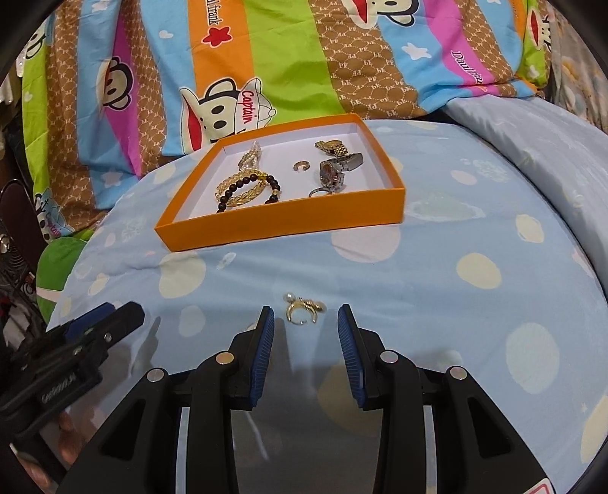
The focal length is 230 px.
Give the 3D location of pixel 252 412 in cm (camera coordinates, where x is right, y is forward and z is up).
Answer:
(-2.8, 10.2, -8.2)

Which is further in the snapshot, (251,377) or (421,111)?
(421,111)

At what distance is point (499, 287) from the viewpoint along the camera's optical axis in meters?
0.11

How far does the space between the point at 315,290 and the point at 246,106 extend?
1.423 feet

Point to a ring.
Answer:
(303, 164)

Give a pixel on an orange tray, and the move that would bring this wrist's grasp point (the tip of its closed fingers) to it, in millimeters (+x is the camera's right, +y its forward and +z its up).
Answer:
(281, 224), offset (-18, 43, 59)

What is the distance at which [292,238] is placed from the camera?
0.579 ft

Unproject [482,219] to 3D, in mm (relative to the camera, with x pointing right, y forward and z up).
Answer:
(146, 154, 31)

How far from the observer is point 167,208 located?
19.6cm

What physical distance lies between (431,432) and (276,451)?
76mm

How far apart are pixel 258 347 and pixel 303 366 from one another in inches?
1.57

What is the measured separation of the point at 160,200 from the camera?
0.28 m

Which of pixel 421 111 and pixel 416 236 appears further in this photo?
pixel 421 111

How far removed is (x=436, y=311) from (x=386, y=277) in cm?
3.8

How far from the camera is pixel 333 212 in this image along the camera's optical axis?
163mm

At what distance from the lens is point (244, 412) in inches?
4.02

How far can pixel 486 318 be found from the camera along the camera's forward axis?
10.5 centimetres

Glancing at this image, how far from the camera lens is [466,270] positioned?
12.9 centimetres

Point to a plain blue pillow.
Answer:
(551, 152)

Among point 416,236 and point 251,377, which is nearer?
point 251,377
